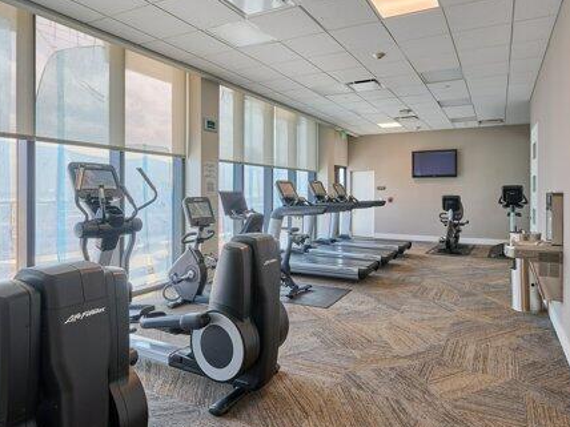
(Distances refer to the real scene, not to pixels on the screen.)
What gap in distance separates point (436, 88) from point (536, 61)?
1585 mm

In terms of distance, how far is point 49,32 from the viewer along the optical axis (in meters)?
4.05

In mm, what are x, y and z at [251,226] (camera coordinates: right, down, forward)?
(-385, 144, 4621)

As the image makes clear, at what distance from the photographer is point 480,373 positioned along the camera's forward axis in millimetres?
2921

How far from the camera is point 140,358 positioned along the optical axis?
3207mm

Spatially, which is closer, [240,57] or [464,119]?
[240,57]

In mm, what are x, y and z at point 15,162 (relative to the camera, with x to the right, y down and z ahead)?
(-2604, -504, 3936)

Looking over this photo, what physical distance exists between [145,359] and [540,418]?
2.77 m

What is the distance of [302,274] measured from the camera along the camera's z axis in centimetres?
625

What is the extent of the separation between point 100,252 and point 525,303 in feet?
14.5

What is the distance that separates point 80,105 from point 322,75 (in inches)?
127

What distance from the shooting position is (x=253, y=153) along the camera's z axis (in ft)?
24.6

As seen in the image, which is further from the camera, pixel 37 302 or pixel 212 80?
pixel 212 80

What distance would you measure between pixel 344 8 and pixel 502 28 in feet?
5.88

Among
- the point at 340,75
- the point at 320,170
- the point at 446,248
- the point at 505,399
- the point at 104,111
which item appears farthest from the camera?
the point at 320,170

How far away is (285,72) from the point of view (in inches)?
221

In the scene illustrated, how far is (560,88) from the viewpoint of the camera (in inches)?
137

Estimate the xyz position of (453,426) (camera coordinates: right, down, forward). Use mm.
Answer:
(983, 1229, 2297)

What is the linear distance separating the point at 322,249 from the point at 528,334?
447cm

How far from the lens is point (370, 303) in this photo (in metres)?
4.74

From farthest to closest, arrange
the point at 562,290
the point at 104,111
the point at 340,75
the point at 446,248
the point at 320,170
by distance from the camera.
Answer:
the point at 320,170 > the point at 446,248 > the point at 340,75 > the point at 104,111 > the point at 562,290

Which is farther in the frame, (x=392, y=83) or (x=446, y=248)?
(x=446, y=248)

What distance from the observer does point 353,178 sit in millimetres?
11794
